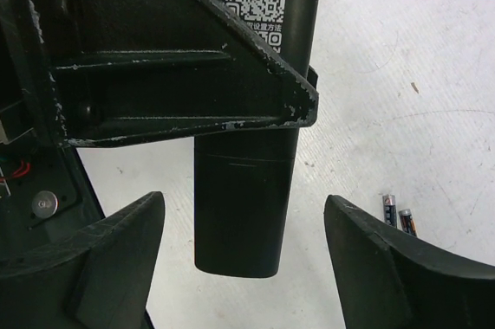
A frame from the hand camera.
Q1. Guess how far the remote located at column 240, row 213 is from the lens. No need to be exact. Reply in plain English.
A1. Around 141 mm.

